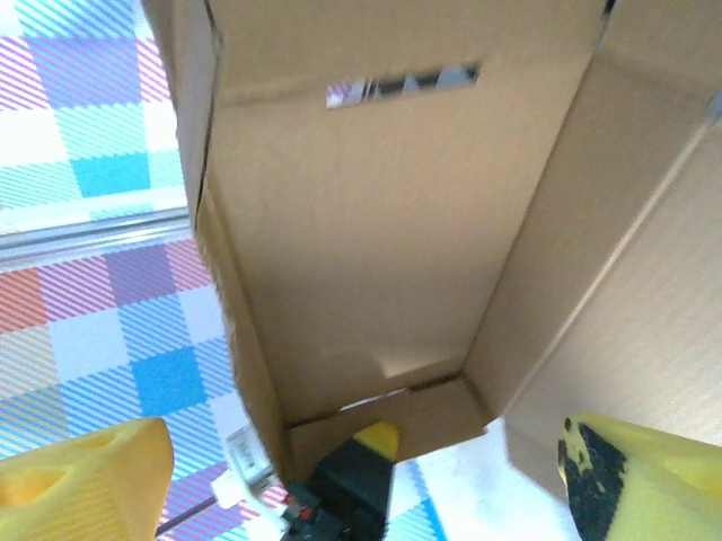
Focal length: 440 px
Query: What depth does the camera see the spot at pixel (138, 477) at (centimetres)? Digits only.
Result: 8.1
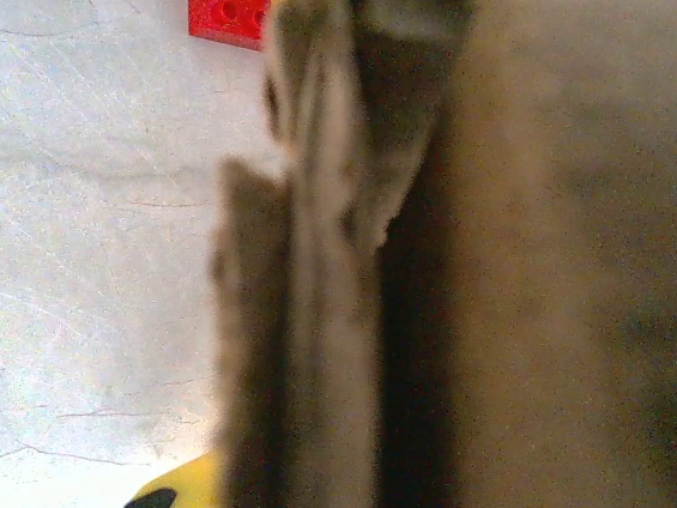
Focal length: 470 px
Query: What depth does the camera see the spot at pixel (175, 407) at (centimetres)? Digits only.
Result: 23.9
